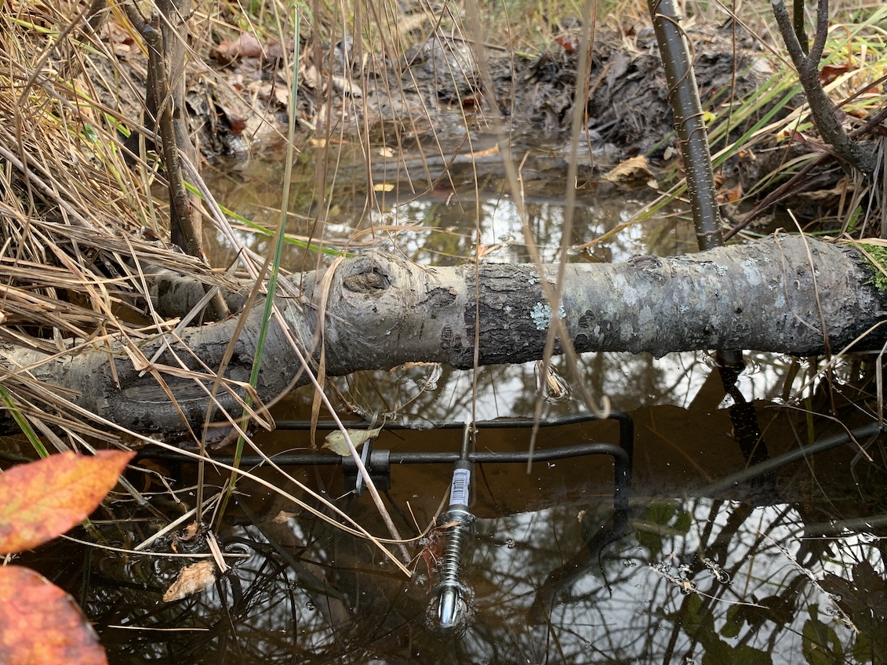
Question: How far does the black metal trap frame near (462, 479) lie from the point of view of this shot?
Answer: 56.1 centimetres.

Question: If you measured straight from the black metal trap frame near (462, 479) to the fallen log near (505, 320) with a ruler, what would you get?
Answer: 10.2 centimetres.

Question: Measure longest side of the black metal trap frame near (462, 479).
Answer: 29.1 centimetres.

